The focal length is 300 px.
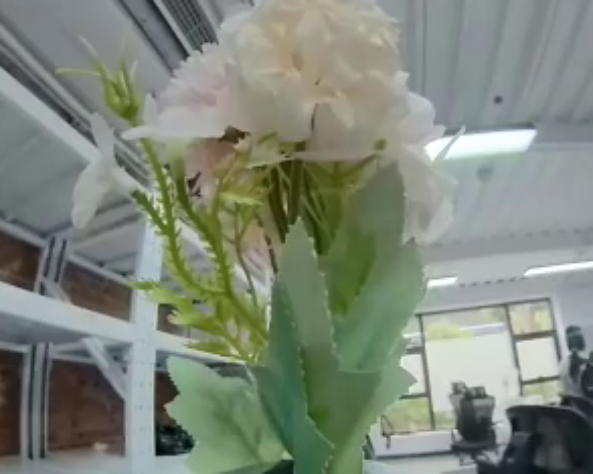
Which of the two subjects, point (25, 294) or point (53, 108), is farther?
point (53, 108)

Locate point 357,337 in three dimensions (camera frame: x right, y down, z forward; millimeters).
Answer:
(18, 29, 84)

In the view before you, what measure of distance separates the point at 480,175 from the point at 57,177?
9.575 ft

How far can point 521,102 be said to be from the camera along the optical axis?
1793 millimetres

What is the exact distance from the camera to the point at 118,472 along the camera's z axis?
65.0 centimetres

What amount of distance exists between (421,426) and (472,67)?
16.596 feet

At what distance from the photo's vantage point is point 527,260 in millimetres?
3525

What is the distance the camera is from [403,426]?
4.347m

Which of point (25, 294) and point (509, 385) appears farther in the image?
point (509, 385)

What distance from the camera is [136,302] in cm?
79.8

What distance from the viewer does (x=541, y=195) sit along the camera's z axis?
106.97 inches

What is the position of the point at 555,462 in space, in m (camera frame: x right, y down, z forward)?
(0.586, 0.465, 0.427)

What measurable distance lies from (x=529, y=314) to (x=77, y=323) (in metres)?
6.412

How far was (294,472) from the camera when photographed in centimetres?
7.6

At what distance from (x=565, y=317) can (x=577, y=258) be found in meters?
1.920

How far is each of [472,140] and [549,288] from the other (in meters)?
5.048

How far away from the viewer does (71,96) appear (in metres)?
1.270

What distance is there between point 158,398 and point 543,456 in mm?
1773

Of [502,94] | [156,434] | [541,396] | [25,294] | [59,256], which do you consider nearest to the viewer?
[25,294]

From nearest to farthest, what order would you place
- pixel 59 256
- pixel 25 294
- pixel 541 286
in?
pixel 25 294, pixel 59 256, pixel 541 286

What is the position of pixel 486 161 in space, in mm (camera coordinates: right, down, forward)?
(1568, -697, 2368)

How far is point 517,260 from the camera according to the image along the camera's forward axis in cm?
356.5

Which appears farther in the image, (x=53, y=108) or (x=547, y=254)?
(x=547, y=254)
